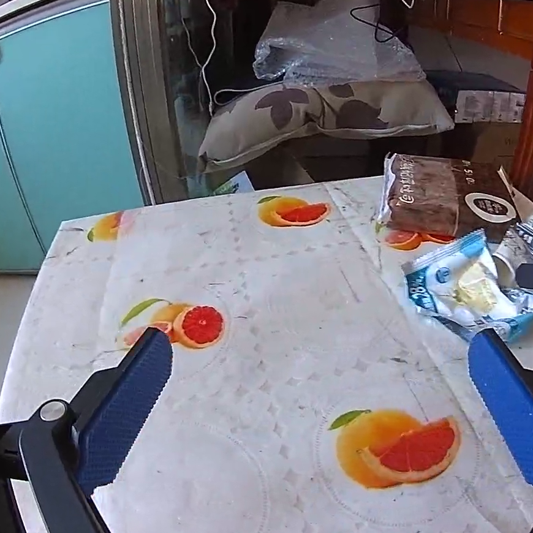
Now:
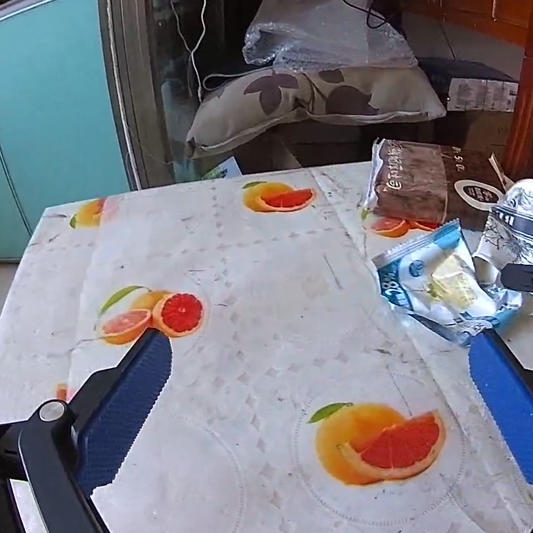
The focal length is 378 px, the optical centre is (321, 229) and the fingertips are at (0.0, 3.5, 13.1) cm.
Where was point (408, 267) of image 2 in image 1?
[435, 274]
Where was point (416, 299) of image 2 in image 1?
[442, 303]
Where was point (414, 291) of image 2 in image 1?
[440, 296]
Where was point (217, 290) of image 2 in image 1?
[236, 303]
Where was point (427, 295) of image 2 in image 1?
[453, 300]
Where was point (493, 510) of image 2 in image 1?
[507, 510]
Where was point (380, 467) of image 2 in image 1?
[399, 471]
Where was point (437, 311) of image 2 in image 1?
[461, 314]
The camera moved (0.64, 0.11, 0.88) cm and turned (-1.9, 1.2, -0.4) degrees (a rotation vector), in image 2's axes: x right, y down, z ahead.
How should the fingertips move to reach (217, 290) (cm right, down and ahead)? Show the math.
Same point in image 1: (236, 303)
Lens distortion: too large to triangulate
Estimated depth ≈ 26.0 cm
Right of the camera ≈ -7.4 cm
Down from the camera ≈ 4.4 cm
From the fingertips = (right, down, depth) - fingertips = (-7.4, 4.4, 26.0) - (0.0, 3.5, 13.1) = (-7.4, 0.9, 12.9) cm
If I closed now, would that point be between the fingertips? no
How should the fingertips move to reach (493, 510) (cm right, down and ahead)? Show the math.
Same point in image 1: (507, 510)
Lens distortion: too large to triangulate
Estimated depth ≈ 13.8 cm
Right of the camera ≈ 8.8 cm
Down from the camera ≈ 14.3 cm
From the fingertips = (right, down, depth) - fingertips = (8.8, 14.3, 13.8) - (0.0, 3.5, 13.1) = (8.8, 10.8, 0.7) cm
If I closed now, would that point be between the fingertips? no
